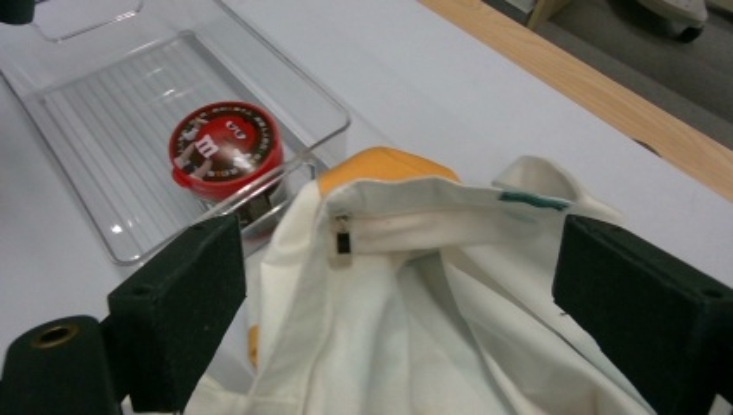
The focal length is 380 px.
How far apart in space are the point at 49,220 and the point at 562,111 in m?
0.448

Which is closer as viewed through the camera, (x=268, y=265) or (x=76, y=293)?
(x=268, y=265)

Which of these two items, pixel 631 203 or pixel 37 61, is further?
pixel 37 61

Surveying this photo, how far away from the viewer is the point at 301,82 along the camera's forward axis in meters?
0.363

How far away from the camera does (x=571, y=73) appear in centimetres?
42.6

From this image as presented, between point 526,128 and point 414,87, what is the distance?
114mm

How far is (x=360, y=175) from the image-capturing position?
221 mm

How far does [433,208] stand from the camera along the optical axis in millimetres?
199

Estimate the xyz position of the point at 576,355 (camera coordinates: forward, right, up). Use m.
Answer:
(0.195, 0.110, -0.077)

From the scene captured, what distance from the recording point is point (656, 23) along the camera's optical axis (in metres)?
1.510

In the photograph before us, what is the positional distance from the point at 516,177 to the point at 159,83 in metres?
0.324

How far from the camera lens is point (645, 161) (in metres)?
0.340

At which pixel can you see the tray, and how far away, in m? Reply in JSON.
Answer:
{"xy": [78, 104], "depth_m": 0.330}

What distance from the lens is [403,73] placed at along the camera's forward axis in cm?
37.8

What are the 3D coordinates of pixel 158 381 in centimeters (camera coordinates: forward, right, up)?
(6.2, -3.5, -2.9)

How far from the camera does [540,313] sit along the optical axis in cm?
21.0

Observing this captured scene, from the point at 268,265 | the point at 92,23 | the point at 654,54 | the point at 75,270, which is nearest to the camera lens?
the point at 268,265

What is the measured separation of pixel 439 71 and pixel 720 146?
0.298m
